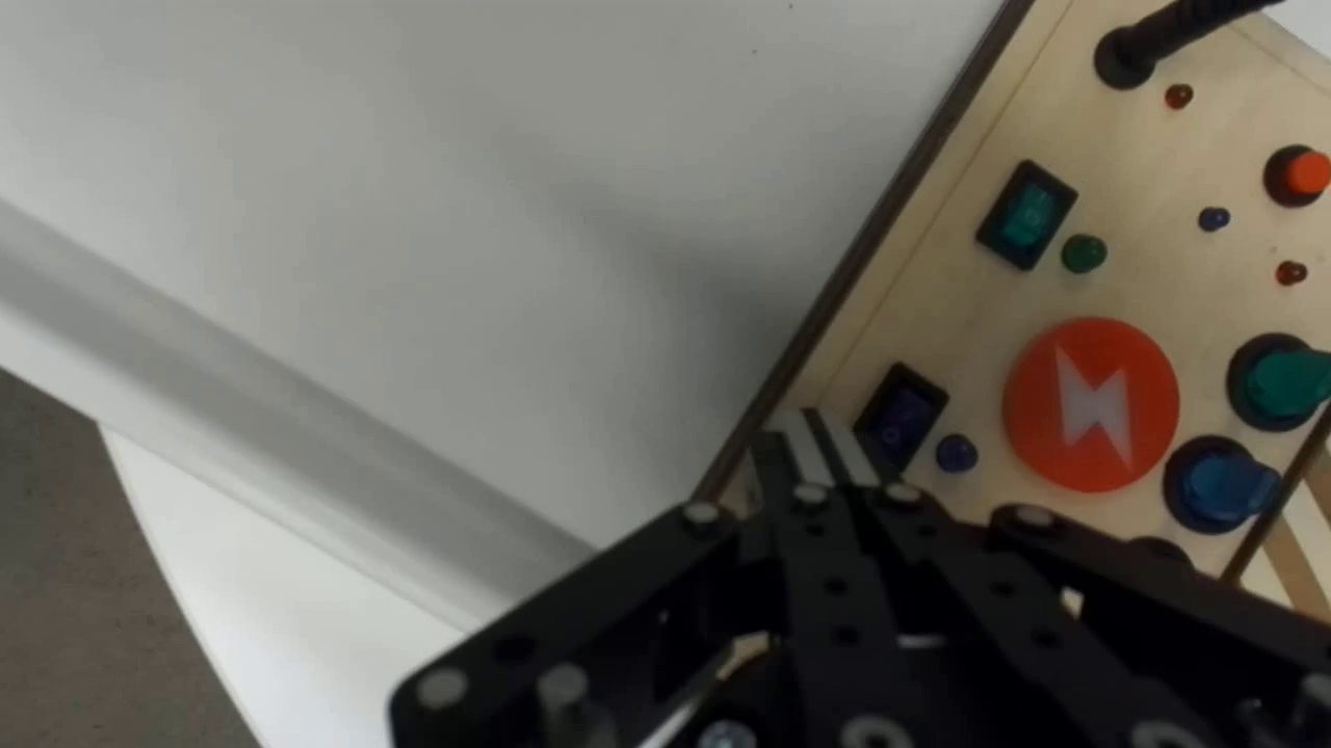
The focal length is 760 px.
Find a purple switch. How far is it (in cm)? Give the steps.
Position in the image: (901, 418)
Endpoints: (870, 400), (926, 435)
Span in pixels = √((926 − 870)² + (435 − 400)²) = 66 px
Actual span ≈ 1.5 cm
Distance from the camera = focal length × actual span / span in pixels = 760 × 1.5 / 66 = 17.3 cm
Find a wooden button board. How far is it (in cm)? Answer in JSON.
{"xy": [1185, 296], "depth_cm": 17.3}
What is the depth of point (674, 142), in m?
0.196
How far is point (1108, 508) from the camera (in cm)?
17.3
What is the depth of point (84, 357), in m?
0.171
